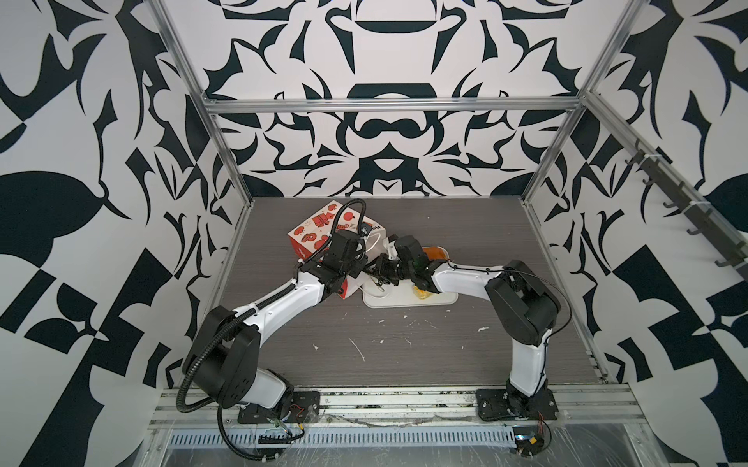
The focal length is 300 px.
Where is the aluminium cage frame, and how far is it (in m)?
(579, 102), 0.934 m
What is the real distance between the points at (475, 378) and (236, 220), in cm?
104.2
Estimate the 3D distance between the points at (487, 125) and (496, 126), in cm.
2.8
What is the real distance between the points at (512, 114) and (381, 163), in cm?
48.5
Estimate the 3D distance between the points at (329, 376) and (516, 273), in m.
0.56
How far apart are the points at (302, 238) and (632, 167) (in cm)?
95.0
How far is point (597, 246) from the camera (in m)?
0.89
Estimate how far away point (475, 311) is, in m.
0.92
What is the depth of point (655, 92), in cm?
71.4
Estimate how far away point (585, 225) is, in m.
0.95
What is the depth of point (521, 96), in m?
0.96
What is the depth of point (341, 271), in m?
0.69
